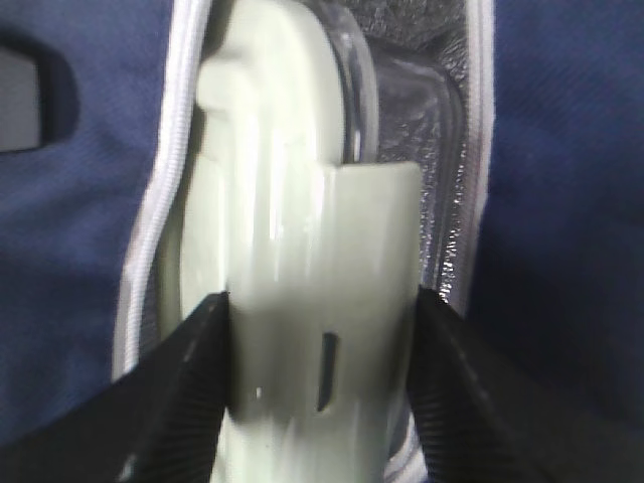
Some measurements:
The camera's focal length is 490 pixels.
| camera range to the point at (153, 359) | 0.087 meters |
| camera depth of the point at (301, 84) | 0.090 meters |
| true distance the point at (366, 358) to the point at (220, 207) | 0.050 meters |
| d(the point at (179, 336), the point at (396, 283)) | 0.043 meters |
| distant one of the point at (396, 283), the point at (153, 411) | the point at (396, 283) |
